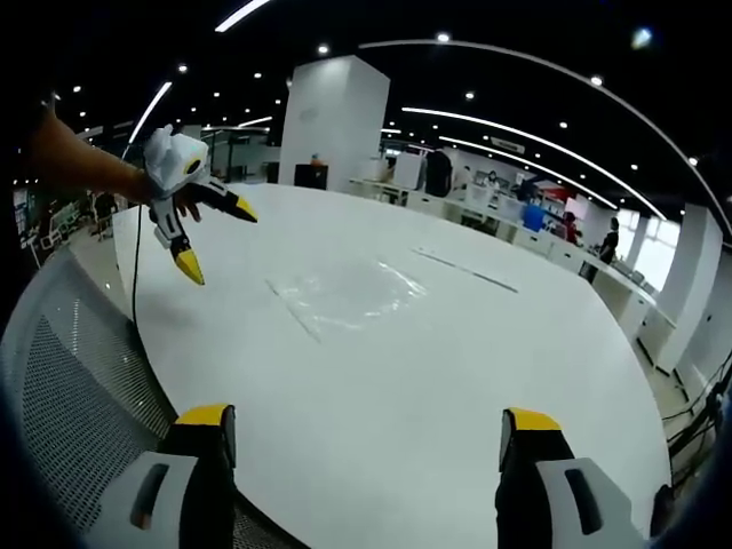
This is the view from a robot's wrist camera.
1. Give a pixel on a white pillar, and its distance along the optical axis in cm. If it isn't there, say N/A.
(332, 114), 198 centimetres
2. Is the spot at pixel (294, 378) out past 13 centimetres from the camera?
yes
